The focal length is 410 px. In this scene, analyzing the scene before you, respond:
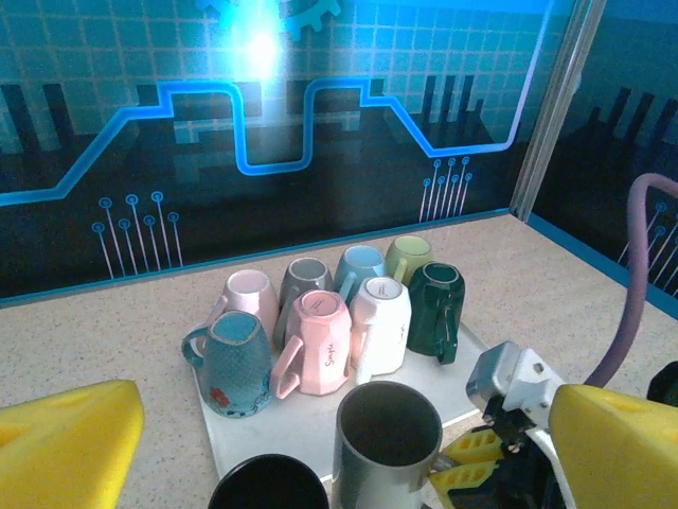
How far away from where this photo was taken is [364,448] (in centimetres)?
36.7

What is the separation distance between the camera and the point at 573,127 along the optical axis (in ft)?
2.802

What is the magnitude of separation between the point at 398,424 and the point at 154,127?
20.40 inches

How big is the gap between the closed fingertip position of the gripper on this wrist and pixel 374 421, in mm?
284

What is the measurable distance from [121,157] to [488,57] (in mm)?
660

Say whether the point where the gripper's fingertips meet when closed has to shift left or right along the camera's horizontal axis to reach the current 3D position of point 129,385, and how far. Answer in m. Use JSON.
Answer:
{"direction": "left", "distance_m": 0.048}

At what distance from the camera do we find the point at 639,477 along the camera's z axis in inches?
2.64

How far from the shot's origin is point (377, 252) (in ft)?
1.910

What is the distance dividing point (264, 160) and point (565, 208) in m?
0.664

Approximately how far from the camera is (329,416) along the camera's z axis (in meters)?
0.478

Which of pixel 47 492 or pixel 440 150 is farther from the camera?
pixel 440 150

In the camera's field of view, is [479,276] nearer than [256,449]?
No

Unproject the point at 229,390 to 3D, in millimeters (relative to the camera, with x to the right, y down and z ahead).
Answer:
(-118, 147, 443)

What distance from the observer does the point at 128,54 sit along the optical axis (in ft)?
1.759

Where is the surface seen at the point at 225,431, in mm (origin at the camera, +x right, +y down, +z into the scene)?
(-125, 195, 452)

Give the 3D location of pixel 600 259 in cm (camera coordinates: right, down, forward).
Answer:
(53.4, 1.1, 83.6)

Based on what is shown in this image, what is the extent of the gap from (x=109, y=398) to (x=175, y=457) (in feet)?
1.341

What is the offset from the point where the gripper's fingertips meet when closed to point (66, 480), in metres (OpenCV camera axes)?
(-0.048, 0.005, -0.023)

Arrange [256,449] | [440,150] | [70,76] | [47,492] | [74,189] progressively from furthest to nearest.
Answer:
[440,150], [74,189], [70,76], [256,449], [47,492]

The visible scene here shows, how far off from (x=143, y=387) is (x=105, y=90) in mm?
391

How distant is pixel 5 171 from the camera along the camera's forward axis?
0.545m

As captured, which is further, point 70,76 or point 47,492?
point 70,76

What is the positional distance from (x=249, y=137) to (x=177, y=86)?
5.00 inches

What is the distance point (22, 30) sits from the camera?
48.2cm

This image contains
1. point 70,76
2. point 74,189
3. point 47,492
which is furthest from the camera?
point 74,189

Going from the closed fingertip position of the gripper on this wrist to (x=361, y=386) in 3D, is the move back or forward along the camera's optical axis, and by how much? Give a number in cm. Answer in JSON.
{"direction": "forward", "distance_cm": 24.1}

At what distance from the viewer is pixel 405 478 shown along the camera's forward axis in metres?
0.278
